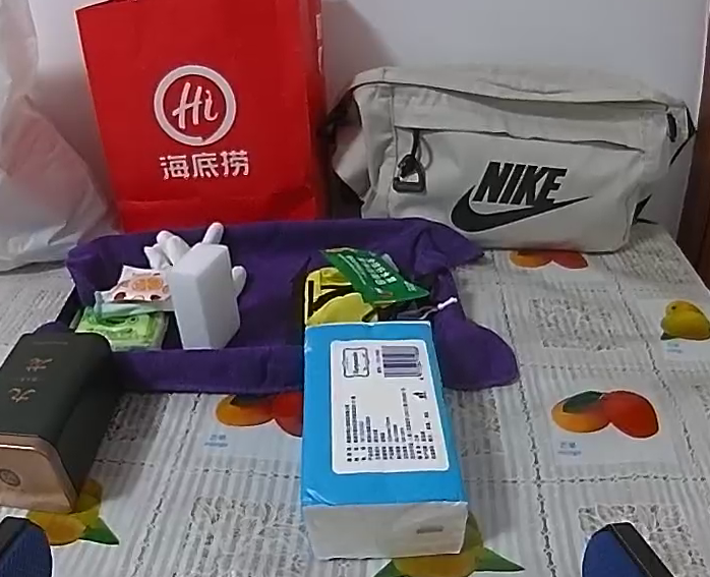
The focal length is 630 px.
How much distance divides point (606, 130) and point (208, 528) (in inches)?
20.85

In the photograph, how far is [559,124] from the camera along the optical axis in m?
0.60

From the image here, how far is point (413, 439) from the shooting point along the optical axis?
0.35 m

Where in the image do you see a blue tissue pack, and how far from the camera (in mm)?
(379, 426), 355 mm

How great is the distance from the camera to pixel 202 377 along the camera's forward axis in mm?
456

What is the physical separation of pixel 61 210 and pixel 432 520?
1.686ft

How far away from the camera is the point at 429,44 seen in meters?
0.69

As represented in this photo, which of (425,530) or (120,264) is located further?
(120,264)

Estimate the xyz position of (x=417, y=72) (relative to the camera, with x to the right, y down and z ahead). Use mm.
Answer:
(63, -214, 595)

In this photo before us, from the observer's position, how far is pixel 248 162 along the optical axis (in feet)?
2.06

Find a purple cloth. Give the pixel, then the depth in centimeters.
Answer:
(265, 355), 45.1 centimeters

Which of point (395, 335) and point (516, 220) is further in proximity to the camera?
point (516, 220)

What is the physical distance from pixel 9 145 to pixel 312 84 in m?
0.31

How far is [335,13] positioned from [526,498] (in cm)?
54.9

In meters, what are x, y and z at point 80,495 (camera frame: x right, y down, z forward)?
(-0.187, 0.139, 0.382)

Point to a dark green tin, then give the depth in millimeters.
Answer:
[37,426], 349 millimeters

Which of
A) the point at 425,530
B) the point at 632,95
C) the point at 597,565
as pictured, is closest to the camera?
the point at 597,565

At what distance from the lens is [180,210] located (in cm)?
66.0

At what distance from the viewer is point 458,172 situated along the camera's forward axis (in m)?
0.61

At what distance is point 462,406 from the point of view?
45.2 centimetres

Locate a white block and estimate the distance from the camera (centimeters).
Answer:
[204, 304], 47.0 centimeters
